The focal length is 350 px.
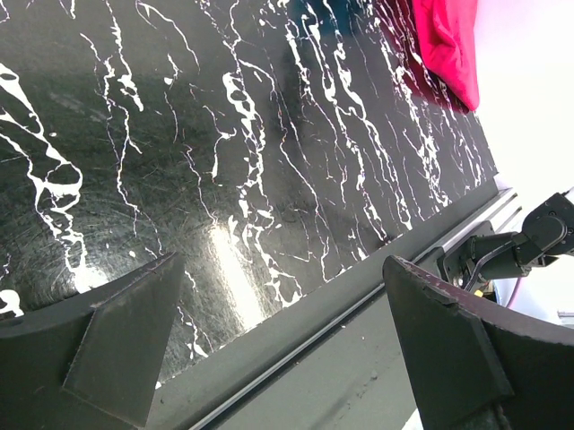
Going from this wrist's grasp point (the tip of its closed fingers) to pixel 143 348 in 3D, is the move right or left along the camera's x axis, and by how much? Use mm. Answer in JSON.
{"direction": "left", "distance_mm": 43}

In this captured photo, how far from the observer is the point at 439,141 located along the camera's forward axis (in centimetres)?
54.1

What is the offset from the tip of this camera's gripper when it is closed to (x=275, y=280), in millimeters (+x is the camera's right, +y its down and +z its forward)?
(-8, 31, 133)

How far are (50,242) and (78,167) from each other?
47 mm

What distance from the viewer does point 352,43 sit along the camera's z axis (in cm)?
43.9

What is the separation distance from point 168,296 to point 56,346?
0.062m

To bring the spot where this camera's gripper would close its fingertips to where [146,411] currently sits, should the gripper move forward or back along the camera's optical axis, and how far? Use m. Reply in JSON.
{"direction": "back", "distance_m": 0.037}

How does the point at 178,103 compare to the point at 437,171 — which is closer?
the point at 178,103

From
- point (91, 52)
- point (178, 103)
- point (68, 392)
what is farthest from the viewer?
point (178, 103)

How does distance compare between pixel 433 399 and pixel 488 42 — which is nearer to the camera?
pixel 433 399

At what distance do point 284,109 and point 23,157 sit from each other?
0.701ft

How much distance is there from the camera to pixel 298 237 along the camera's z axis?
30.9 cm

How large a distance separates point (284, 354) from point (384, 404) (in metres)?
0.116

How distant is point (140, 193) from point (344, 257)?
0.198 m

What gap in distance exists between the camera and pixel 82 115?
8.52 inches

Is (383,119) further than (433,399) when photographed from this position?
Yes

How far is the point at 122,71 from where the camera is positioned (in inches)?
9.40

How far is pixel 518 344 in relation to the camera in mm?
63

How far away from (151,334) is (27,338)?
5.6cm

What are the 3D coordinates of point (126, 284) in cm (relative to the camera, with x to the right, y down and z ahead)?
(-4.8, 1.9, 10.2)

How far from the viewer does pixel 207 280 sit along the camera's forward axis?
245mm

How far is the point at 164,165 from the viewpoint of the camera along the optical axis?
0.244 meters

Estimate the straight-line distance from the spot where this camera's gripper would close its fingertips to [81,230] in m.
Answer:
0.131

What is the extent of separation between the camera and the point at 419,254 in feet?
1.505

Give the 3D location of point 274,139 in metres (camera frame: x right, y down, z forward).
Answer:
(-0.012, -0.072, 0.317)

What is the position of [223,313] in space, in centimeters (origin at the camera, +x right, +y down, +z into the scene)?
(-4.6, 6.8, 24.7)

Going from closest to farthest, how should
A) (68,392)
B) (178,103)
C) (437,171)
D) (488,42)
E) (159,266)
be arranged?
1. (68,392)
2. (159,266)
3. (178,103)
4. (437,171)
5. (488,42)
